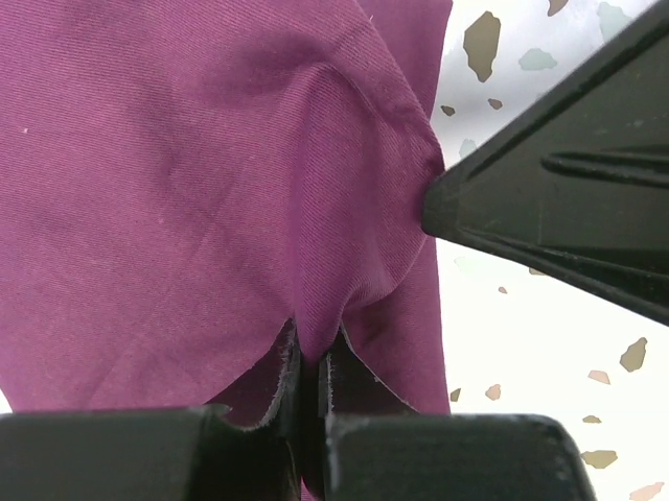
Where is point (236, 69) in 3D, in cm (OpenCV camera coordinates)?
(-3.1, -5.5, 12.0)

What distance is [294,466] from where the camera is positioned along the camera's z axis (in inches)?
2.62

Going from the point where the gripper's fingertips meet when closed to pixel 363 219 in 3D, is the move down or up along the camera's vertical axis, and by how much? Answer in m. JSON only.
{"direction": "up", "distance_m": 0.034}

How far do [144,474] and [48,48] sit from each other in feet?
0.424

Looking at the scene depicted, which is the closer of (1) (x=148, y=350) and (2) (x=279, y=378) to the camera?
(2) (x=279, y=378)

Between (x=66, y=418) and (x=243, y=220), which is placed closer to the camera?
(x=66, y=418)

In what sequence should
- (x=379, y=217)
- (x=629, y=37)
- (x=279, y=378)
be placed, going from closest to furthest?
(x=629, y=37) < (x=279, y=378) < (x=379, y=217)

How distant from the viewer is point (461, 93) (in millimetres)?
169

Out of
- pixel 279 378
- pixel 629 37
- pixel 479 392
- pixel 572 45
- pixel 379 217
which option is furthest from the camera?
pixel 479 392

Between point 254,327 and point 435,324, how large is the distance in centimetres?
7.1

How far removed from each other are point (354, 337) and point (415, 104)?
82 mm

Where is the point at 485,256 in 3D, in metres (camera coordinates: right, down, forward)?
(0.068, 0.001, 0.192)

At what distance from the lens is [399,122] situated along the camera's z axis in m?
0.112

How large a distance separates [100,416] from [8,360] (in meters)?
0.148

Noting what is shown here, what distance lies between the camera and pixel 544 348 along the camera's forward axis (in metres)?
0.207

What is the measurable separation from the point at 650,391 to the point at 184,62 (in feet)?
0.859

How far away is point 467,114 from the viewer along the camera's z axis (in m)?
0.172

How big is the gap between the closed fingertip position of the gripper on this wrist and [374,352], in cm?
2.6

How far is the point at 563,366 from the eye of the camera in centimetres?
21.0

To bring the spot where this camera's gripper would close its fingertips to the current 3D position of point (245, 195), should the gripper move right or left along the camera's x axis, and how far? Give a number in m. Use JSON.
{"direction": "left", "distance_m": 0.023}

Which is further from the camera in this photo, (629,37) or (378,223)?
(378,223)

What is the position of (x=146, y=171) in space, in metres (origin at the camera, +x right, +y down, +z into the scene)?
(-0.060, -0.025, 0.124)

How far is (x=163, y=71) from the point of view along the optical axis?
118mm

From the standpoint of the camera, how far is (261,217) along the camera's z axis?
0.134 meters

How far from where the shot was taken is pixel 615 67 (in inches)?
2.76

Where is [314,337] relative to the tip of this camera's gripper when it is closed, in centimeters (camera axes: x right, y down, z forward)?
(0.1, -0.2, -4.0)

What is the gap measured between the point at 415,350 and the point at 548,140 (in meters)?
0.101
